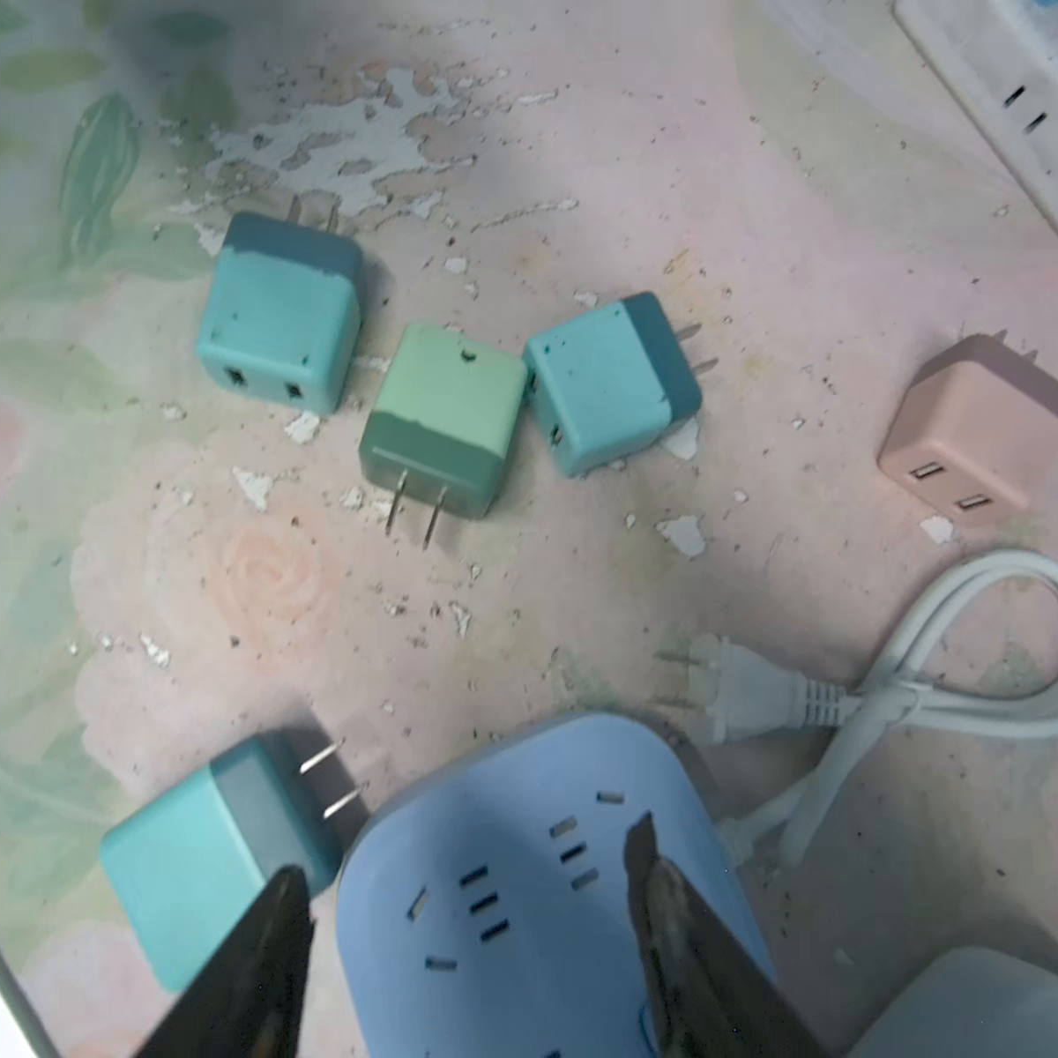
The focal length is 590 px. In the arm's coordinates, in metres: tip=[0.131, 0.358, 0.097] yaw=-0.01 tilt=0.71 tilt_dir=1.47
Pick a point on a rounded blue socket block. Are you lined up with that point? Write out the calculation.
Rounded blue socket block: pixel (495, 846)
Where the gripper would land if lowered straight down: (445, 822)
Offset right in the picture ≈ 0.013 m
Offset up in the picture ≈ -0.005 m
Picture right, in the arm's axes = (cos(yaw), sin(yaw)) = (cos(-0.01), sin(-0.01)) = (1.000, -0.010)
Picture up, in the arm's axes = (-sin(yaw), cos(yaw)) = (0.010, 1.000)
Move = offset right * picture right + offset up * picture up = 0.013 * (1.000, -0.010) + (-0.005) * (0.010, 1.000) = (0.013, -0.005) m
Target = tip + move = (0.131, 0.358) + (0.013, -0.005) = (0.144, 0.353) m
Length of the move = sqrt(0.013^2 + (-0.005)^2) = 0.014 m
Lined up (within 0.02 m)? 0.014 < 0.02, so yes
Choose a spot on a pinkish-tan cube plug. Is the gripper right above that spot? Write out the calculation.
Pinkish-tan cube plug: pixel (972, 446)
Where the gripper would land if lowered straight down: (445, 822)
Offset right in the picture ≈ 0.168 m
Offset up in the picture ≈ 0.105 m
Picture right, in the arm's axes = (cos(yaw), sin(yaw)) = (cos(-0.01), sin(-0.01)) = (1.000, -0.010)
Picture up, in the arm's axes = (-sin(yaw), cos(yaw)) = (0.010, 1.000)
Move = offset right * picture right + offset up * picture up = 0.168 * (1.000, -0.010) + 0.105 * (0.010, 1.000) = (0.169, 0.103) m
Target = tip + move = (0.131, 0.358) + (0.169, 0.103) = (0.300, 0.461) m
Length of the move = sqrt(0.169^2 + 0.103^2) = 0.198 m
Lined up (within 0.02 m)? 0.198 >= 0.02, so no
